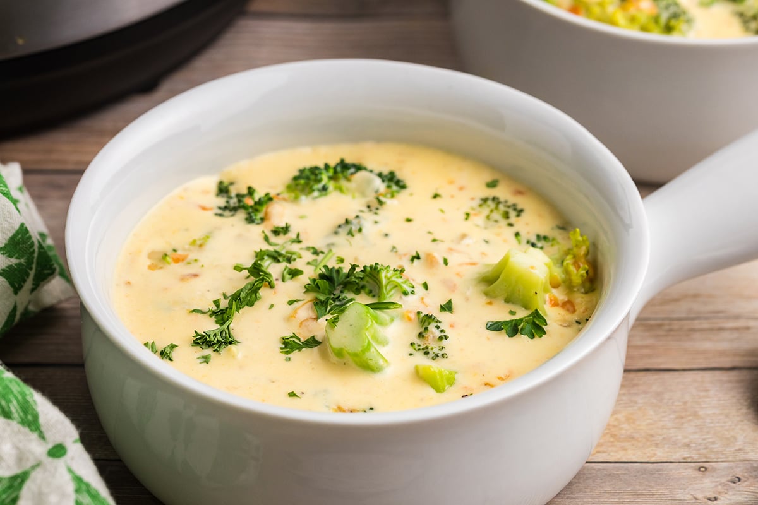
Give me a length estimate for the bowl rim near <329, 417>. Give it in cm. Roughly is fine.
12 centimetres
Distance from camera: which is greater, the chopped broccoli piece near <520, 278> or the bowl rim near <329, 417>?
the chopped broccoli piece
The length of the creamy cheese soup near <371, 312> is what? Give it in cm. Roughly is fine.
12 centimetres
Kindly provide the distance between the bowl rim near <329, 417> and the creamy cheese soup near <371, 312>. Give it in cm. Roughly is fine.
4 centimetres
